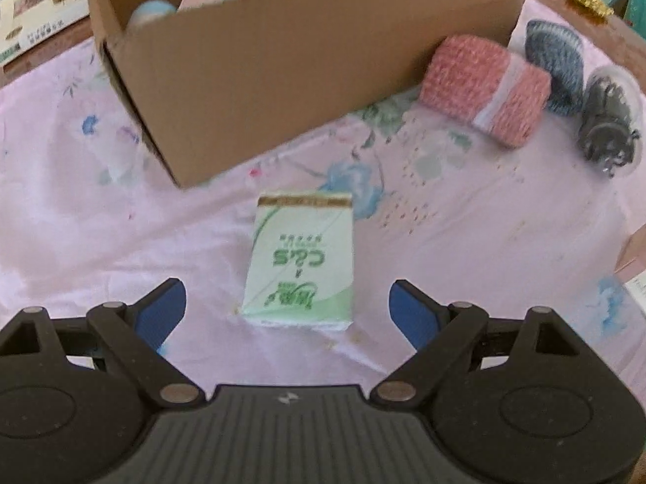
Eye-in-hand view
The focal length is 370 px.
Before I do anything, I need to know how wide the green tissue pack is. (in centimeters) Format: JSON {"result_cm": 4.4}
i need the depth for the box at (218, 84)
(in centimeters) Format: JSON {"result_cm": 15.6}
Quick one: depth of the green tissue pack (centimeters)? Format: JSON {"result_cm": 15.0}
What's the 3D distance the green tissue pack at (298, 283) to the box at (218, 84) (centimeters)? Format: JSON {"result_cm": 9.2}
